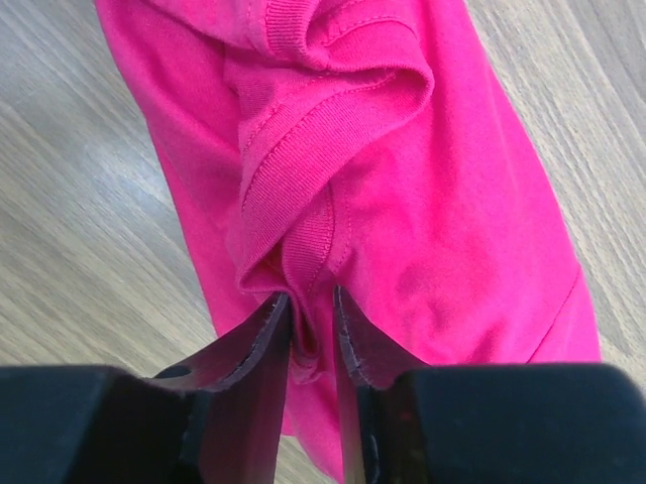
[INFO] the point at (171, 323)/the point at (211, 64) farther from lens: the point at (171, 323)
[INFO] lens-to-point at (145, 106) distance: 5.8 in
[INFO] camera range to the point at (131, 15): 5.6 in
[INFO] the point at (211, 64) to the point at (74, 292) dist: 4.8 in
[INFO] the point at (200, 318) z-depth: 7.7 in
